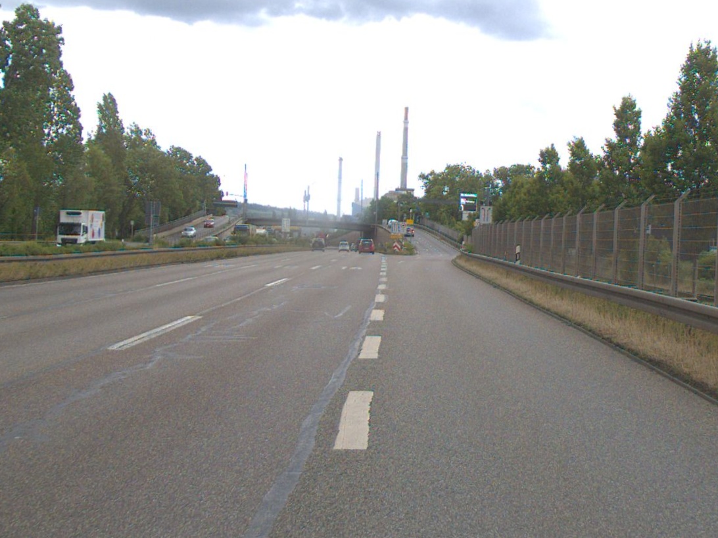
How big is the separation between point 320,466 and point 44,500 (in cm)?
182

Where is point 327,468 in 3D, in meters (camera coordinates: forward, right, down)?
(7.29, -0.21, 1.29)

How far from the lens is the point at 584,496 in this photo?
6368 millimetres

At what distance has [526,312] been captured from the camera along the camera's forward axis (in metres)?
23.1

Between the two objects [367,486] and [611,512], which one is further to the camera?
[367,486]

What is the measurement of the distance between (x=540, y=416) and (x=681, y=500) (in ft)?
10.1

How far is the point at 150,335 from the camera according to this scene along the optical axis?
1687 centimetres

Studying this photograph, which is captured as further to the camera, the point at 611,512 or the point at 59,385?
the point at 59,385

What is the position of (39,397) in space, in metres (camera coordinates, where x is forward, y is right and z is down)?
(10.42, -3.01, 1.15)

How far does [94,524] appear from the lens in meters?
5.88

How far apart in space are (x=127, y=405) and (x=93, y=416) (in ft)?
2.47

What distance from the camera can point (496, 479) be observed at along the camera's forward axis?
6.86 m

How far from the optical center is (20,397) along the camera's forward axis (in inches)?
407

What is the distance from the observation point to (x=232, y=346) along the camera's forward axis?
15.3m

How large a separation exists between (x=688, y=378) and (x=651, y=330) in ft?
13.8

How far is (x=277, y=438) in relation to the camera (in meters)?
8.27

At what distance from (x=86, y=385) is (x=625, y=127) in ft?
89.2

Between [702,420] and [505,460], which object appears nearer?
[505,460]

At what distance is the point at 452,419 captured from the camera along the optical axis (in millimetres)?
9138

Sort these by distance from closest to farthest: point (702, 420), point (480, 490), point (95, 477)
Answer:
point (480, 490)
point (95, 477)
point (702, 420)

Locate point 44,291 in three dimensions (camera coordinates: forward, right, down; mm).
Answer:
(29291, -8341, 577)

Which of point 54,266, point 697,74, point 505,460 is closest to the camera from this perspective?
point 505,460

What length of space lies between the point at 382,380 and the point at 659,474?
505cm
